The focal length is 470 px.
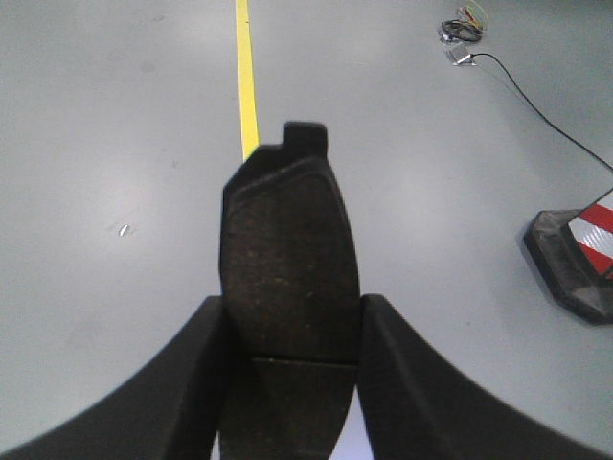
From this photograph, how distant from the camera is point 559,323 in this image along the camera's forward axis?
1289 mm

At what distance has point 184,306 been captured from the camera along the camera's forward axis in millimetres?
1167

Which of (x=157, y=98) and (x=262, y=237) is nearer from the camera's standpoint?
(x=262, y=237)

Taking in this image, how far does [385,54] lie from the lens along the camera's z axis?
6.653 ft

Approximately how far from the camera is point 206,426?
98mm

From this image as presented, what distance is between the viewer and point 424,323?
1.231m

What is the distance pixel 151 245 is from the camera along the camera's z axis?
49.83 inches

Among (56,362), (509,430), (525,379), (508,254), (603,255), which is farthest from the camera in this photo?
(508,254)

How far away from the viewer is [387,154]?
5.342 ft

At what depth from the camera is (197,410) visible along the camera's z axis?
0.291ft

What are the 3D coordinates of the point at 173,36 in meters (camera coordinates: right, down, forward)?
(-0.479, -0.688, 1.894)

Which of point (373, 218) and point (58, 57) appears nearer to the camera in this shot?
point (373, 218)

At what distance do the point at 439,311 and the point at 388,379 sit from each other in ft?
4.080

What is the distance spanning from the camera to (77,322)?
1109mm

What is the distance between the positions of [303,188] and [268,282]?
0.026 m

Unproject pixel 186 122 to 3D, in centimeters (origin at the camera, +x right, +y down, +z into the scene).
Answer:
(-36.2, -29.2, 158.9)

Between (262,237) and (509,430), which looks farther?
(262,237)

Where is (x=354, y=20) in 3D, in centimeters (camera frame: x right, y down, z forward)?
(27.9, -86.5, 217.2)

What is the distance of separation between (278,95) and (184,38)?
0.483 meters

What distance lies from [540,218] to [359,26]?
3.911 ft

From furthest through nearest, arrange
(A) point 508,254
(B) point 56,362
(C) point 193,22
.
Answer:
(C) point 193,22 → (A) point 508,254 → (B) point 56,362

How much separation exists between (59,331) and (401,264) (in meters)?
0.888

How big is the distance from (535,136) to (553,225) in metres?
0.512
